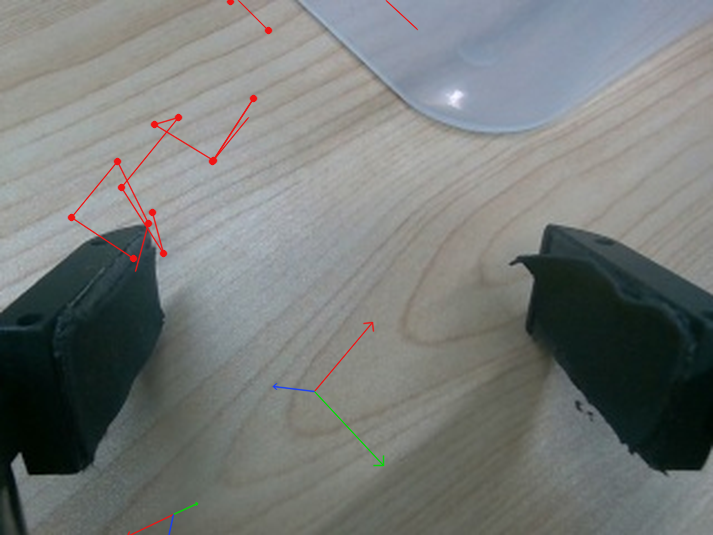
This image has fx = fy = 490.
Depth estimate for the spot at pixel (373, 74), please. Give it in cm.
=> The depth is 13.3 cm.
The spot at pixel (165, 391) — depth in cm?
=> Approximately 9.4 cm.
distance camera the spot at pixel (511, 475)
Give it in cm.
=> Around 9.4 cm.
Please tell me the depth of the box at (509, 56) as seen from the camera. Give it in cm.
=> That's 13.9 cm.
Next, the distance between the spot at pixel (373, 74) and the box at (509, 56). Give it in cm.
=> That's roughly 3.9 cm.
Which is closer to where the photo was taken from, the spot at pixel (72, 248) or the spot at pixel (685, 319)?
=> Pretty sure it's the spot at pixel (685, 319).
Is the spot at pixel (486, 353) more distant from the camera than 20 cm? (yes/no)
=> No
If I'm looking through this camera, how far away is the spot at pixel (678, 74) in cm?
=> About 14.2 cm from the camera.
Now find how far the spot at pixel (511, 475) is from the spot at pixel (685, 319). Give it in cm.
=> They're about 4.5 cm apart.
